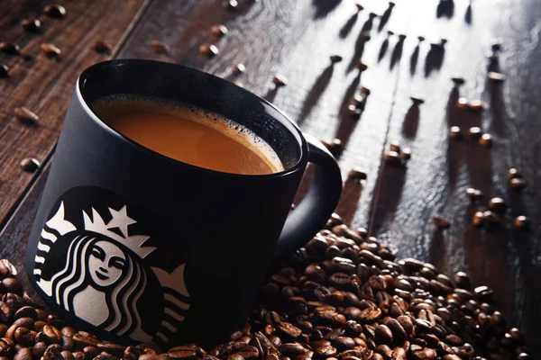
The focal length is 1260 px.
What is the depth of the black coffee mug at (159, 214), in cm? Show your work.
Opposite edges: (63, 123), (337, 206)
Actual size ≈ 10.6 cm
Size in the image = √((337 - 63)² + (206 - 123)²) = 286 px
Depth = focal length × actual size / size in the image = 1260 × 10.6 / 286 = 46.7 cm
